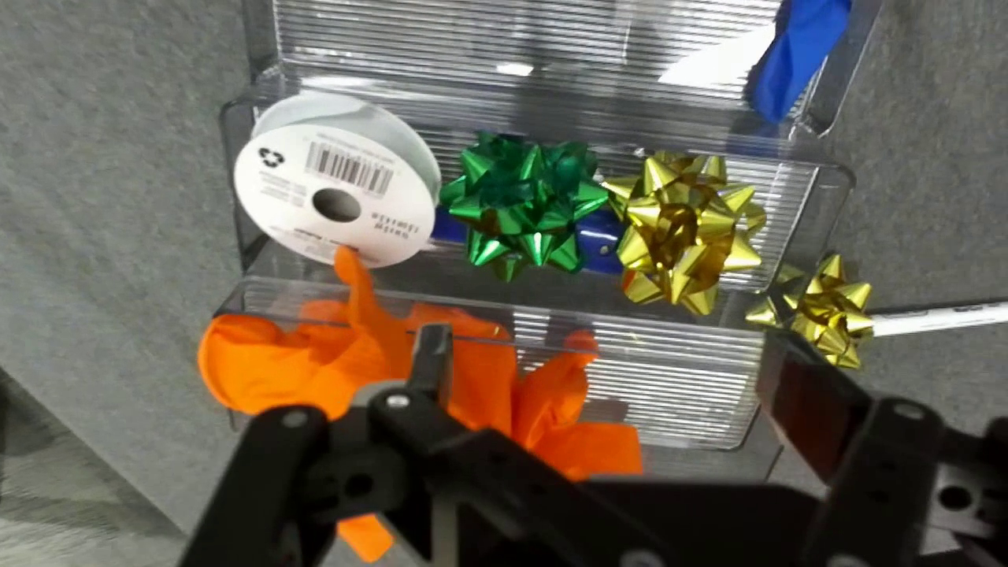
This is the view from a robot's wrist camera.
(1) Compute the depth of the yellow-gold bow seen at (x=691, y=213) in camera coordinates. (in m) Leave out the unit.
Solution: 0.229
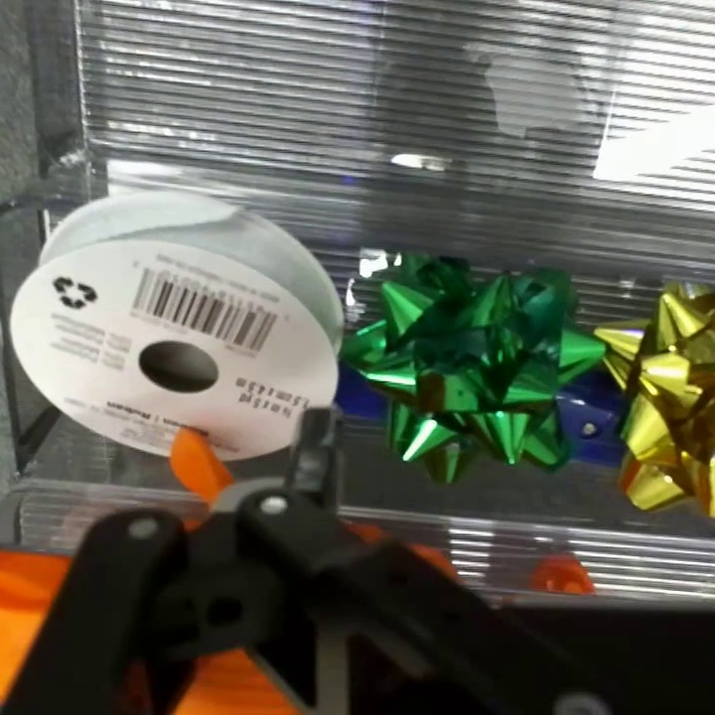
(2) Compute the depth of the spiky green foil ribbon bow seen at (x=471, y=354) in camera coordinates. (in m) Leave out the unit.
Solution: 0.184
